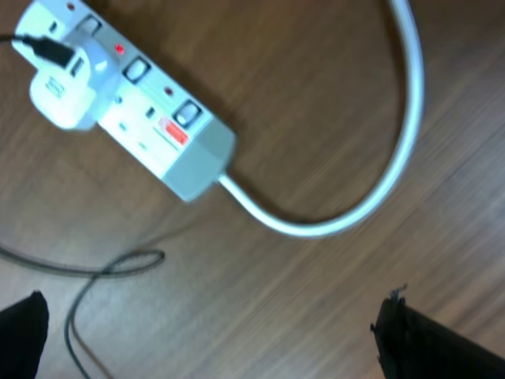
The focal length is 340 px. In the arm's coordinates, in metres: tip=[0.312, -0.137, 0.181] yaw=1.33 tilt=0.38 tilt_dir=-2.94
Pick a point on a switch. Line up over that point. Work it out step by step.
Switch: at (188, 112)
Going straight down, the gripper lands at: (251, 212)
Error right in the picture ≈ -0.048 m
Error up in the picture ≈ 0.079 m
Picture right, in the arm's axes = (cos(yaw), sin(yaw)) = (cos(1.33), sin(1.33)) = (0.238, 0.971)
Picture up, in the arm's axes = (-sin(yaw), cos(yaw)) = (-0.971, 0.238)
Move = error right · picture right + error up · picture up = -0.048 · (0.238, 0.971) + 0.079 · (-0.971, 0.238) = (-0.088, -0.028) m
Target = tip + move = (0.312, -0.137) + (-0.088, -0.028) = (0.224, -0.165) m
Distance to move = √((-0.088)² + (-0.028)²) = 0.092 m
Lined up before moving (within 0.02 m)? 0.092 ≥ 0.02, so no
